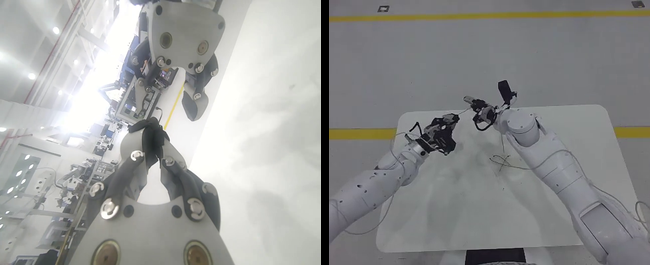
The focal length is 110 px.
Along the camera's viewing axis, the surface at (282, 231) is 16.3 centimetres out.
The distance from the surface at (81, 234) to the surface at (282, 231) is 429.5 centimetres.
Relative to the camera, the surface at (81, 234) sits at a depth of 292.5 centimetres.
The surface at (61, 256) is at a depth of 244.8 centimetres.
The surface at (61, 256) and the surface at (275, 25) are 439.0 centimetres apart.
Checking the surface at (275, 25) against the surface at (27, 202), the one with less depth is the surface at (275, 25).
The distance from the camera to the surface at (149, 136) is 12.3 centimetres.
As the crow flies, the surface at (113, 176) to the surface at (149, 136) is 5.6 centimetres.
